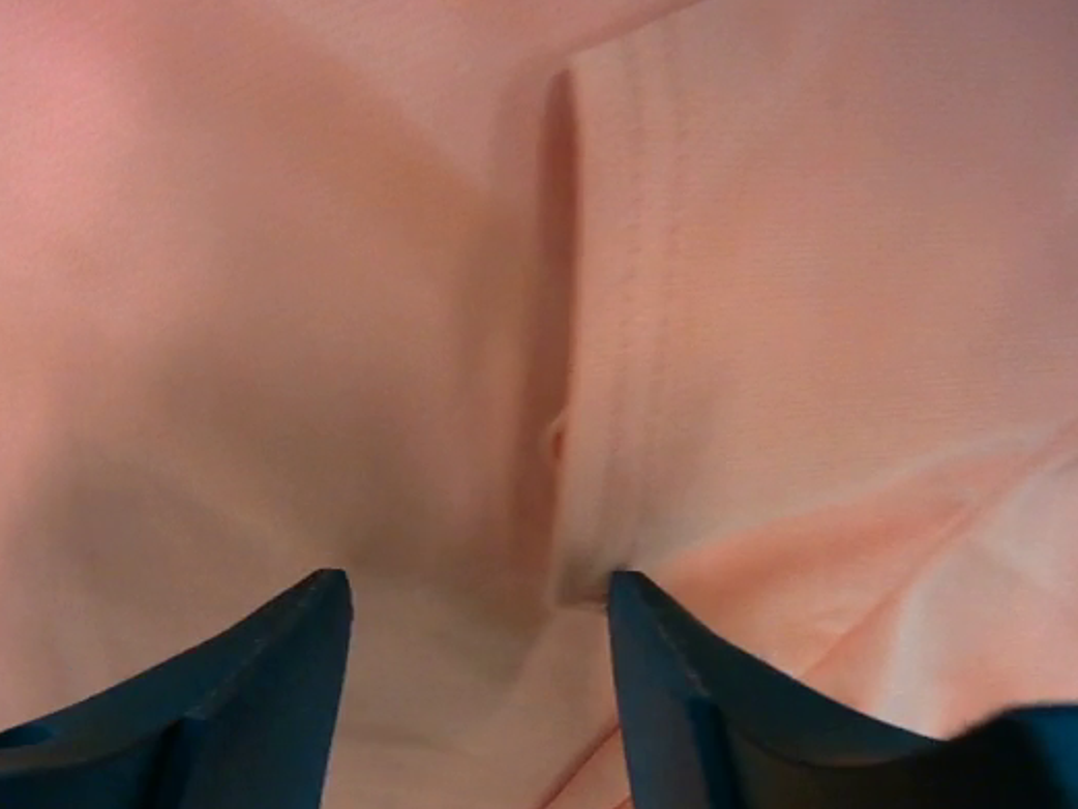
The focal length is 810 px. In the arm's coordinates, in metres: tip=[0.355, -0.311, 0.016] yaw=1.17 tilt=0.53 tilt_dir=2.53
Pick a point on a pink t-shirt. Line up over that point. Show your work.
Pink t-shirt: pixel (487, 301)
Going straight down, the gripper lands at: (473, 586)
Gap right in the picture ≈ 0.003 m
Gap up in the picture ≈ 0.051 m
Picture right, in the arm's axes = (cos(yaw), sin(yaw)) = (cos(1.17), sin(1.17)) = (0.390, 0.921)
Picture up, in the arm's axes = (-sin(yaw), cos(yaw)) = (-0.921, 0.390)
Move = gap right × picture right + gap up × picture up = 0.003 × (0.390, 0.921) + 0.051 × (-0.921, 0.390) = (-0.046, 0.023) m
New position = tip + move = (0.355, -0.311) + (-0.046, 0.023) = (0.309, -0.288) m
Distance to move = √((-0.046)² + 0.023²) = 0.051 m
Lined up to begin with (within 0.02 m)? 0.051 ≥ 0.02, so no
